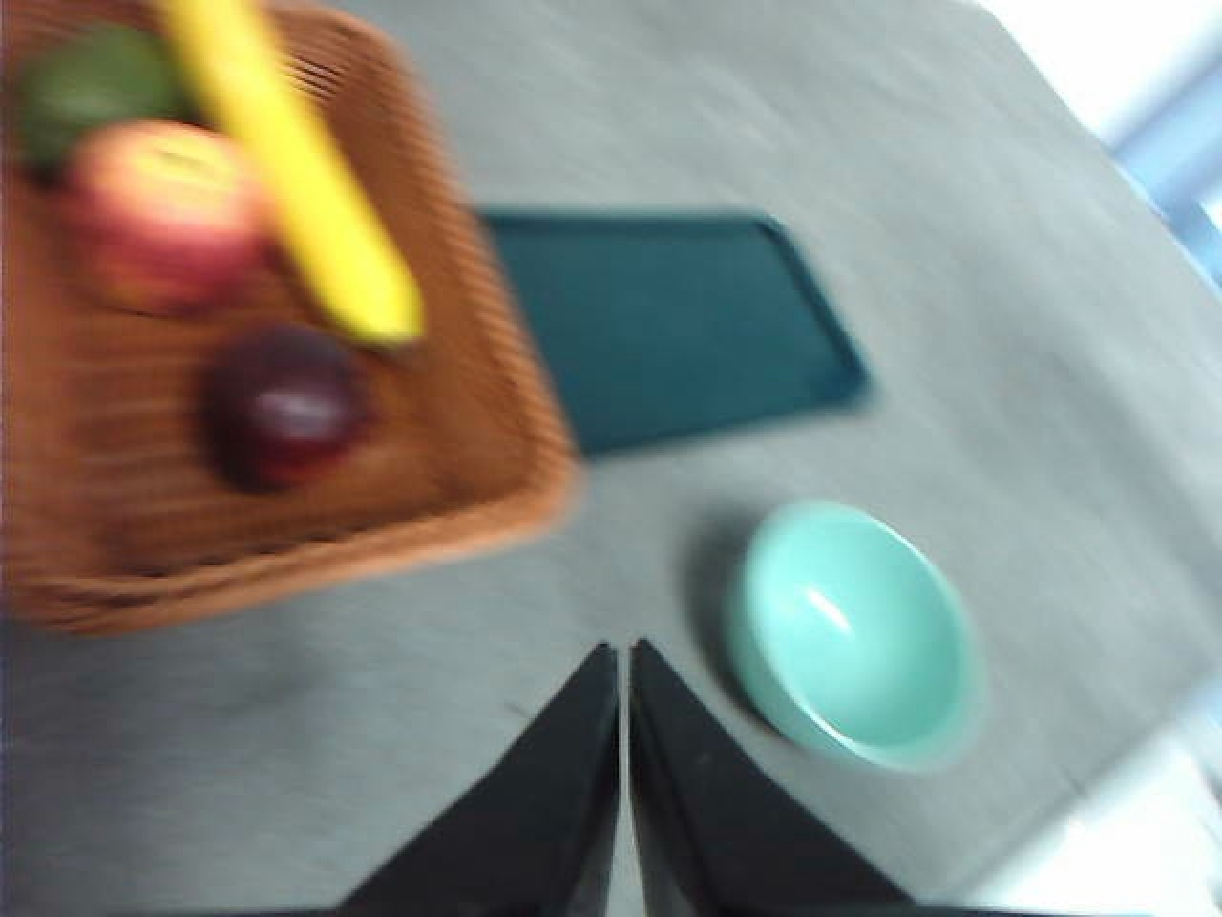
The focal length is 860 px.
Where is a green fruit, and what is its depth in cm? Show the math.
Pixel: (98, 86)
Opposite edges: (18, 126), (169, 61)
Apparent span = √((169 − 18)² + (126 − 61)²) = 164 px
True span ≈ 6.5 cm
Distance = focal length × true span / apparent span = 860 × 6.5 / 164 = 34.1 cm
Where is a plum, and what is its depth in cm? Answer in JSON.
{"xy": [293, 404], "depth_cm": 30.4}
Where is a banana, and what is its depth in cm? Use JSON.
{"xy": [289, 163], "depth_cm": 37.9}
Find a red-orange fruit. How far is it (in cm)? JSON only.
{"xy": [163, 213], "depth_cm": 31.5}
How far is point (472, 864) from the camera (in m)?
0.072
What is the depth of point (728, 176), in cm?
62.9
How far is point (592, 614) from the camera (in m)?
0.396
